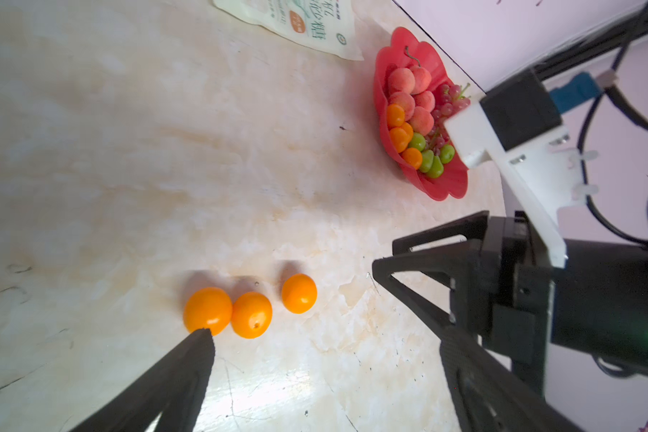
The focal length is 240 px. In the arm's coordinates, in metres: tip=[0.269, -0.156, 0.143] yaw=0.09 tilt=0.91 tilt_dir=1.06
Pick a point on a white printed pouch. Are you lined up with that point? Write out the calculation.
White printed pouch: pixel (298, 22)
Spot straight below the gripper: (233, 309)
Gap right in the picture: about 0.053 m
Gap up in the picture: about 0.298 m
Picture right, in the arm's axes = (cos(yaw), sin(yaw)) = (cos(0.09), sin(0.09)) = (0.996, 0.090)
Picture up, in the arm's axes = (-sin(yaw), cos(yaw)) = (-0.090, 0.996)
Move = gap right * picture right + gap up * picture up = 0.053 * (0.996, 0.090) + 0.298 * (-0.090, 0.996) = (0.026, 0.302) m
Target = tip + move = (0.269, -0.156) + (0.026, 0.302) = (0.295, 0.146) m
Distance to move = sqrt(0.026^2 + 0.302^2) = 0.303 m
Lined up (within 0.02 m)? 0.303 >= 0.02, so no
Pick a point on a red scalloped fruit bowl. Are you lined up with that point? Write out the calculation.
Red scalloped fruit bowl: pixel (445, 187)
Spot straight below the gripper: (233, 309)
Gap right in the picture: about 0.312 m
Gap up in the picture: about 0.147 m
Picture right, in the arm's axes = (cos(yaw), sin(yaw)) = (cos(0.09), sin(0.09)) = (0.996, 0.090)
Picture up, in the arm's axes = (-sin(yaw), cos(yaw)) = (-0.090, 0.996)
Move = gap right * picture right + gap up * picture up = 0.312 * (0.996, 0.090) + 0.147 * (-0.090, 0.996) = (0.298, 0.174) m
Target = tip + move = (0.269, -0.156) + (0.298, 0.174) = (0.567, 0.018) m
Distance to move = sqrt(0.298^2 + 0.174^2) = 0.345 m
Lined up (within 0.02 m)? 0.345 >= 0.02, so no
